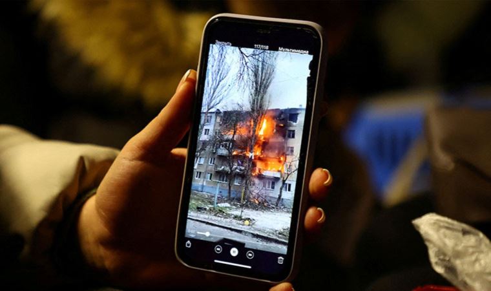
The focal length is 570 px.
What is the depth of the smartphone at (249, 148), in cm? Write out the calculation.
Edge pixels: (268, 16), (234, 275)
True size parallel to the image plane ≈ 21.7 cm
Size in the image = √((268 − 234)² + (275 − 16)²) = 261 px
Distance from the camera = focal length × true size / size in the image = 570 × 21.7 / 261 = 47.4 cm
